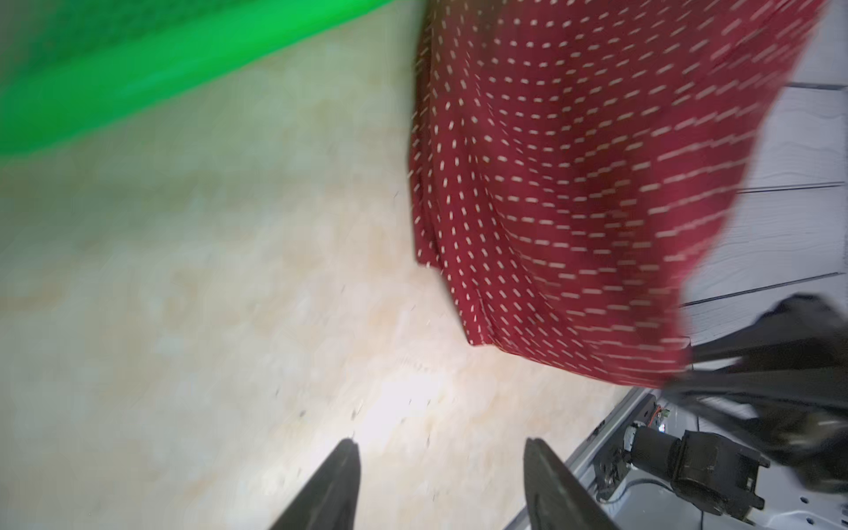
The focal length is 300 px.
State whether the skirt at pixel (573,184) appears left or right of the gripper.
Right, I think.

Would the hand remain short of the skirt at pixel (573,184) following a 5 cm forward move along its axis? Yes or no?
yes

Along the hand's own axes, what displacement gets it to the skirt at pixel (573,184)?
Move the gripper 8.5 cm right, 5.3 cm up and 11.6 cm forward.

